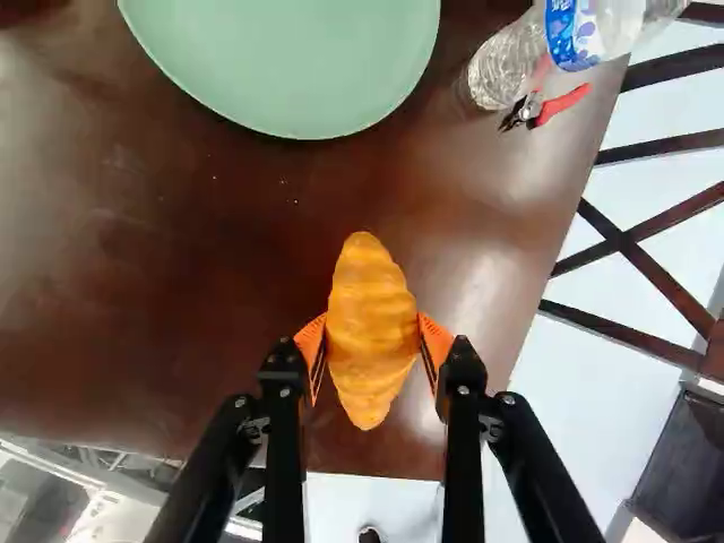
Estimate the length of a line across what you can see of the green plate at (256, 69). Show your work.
True span ≈ 21.0 cm
Endpoints: (162, 69), (423, 69)
Span in pixels = 423 - 162 = 261 px
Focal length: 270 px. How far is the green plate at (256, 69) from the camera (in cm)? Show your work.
Distance = focal length · true span / span in pixels = 270 · 21.0 / 261 = 21.7 cm
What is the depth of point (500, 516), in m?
1.483
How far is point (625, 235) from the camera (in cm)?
49.3
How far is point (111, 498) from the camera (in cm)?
41.1
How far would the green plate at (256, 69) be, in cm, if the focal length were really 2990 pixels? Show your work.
Distance = focal length · true span / span in pixels = 2990 · 21.0 / 261 = 240.6 cm
